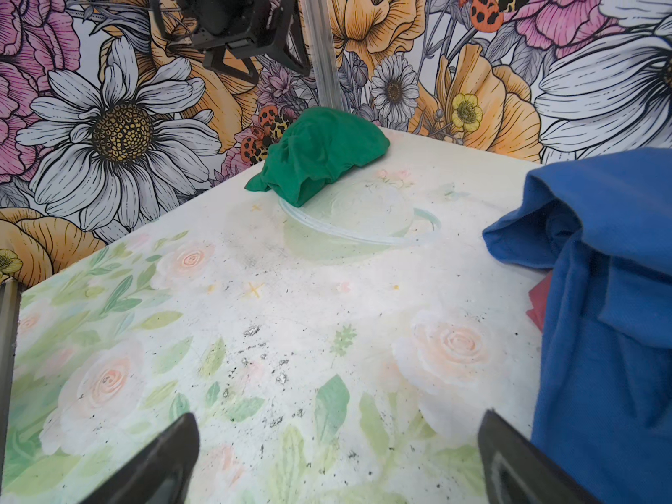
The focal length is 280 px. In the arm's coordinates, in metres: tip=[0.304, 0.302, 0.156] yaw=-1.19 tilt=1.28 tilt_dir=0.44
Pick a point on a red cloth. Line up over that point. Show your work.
Red cloth: pixel (537, 295)
Going straight down, the gripper lands at: (376, 503)
Offset right in the picture: about 0.163 m
Offset up in the picture: about 0.132 m
Picture right, in the arm's axes = (cos(yaw), sin(yaw)) = (cos(-1.19), sin(-1.19)) = (0.372, -0.928)
Picture up, in the arm's axes = (-sin(yaw), cos(yaw)) = (0.928, 0.372)
Move = offset right * picture right + offset up * picture up = 0.163 * (0.372, -0.928) + 0.132 * (0.928, 0.372) = (0.183, -0.102) m
Target = tip + move = (0.304, 0.302) + (0.183, -0.102) = (0.487, 0.200) m
Length of the move = sqrt(0.183^2 + (-0.102)^2) = 0.210 m
Lined up to begin with (within 0.02 m)? 0.210 >= 0.02, so no
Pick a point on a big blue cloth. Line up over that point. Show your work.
Big blue cloth: pixel (635, 223)
Going straight down, the gripper lands at: (376, 503)
Offset right in the picture: about 0.149 m
Offset up in the picture: about 0.079 m
Picture right, in the arm's axes = (cos(yaw), sin(yaw)) = (cos(-1.19), sin(-1.19)) = (0.372, -0.928)
Picture up, in the arm's axes = (-sin(yaw), cos(yaw)) = (0.928, 0.372)
Move = offset right * picture right + offset up * picture up = 0.149 * (0.372, -0.928) + 0.079 * (0.928, 0.372) = (0.129, -0.109) m
Target = tip + move = (0.304, 0.302) + (0.129, -0.109) = (0.433, 0.193) m
Length of the move = sqrt(0.129^2 + (-0.109)^2) = 0.169 m
Lined up to begin with (within 0.02 m)? 0.169 >= 0.02, so no
